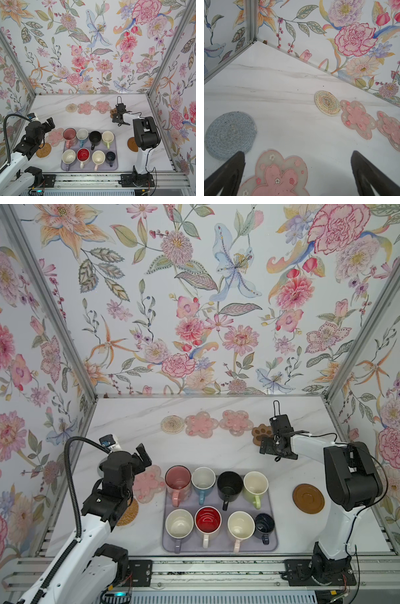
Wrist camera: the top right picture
From the fingertips, how far forward (along the gripper axis) is the grey knitted coaster at (229, 135), in cm? Digits only. 13.3
What lateral correction lines the TCP up with the grey knitted coaster at (229, 135), in cm? Digits only. Use signs: + is right. -15.7
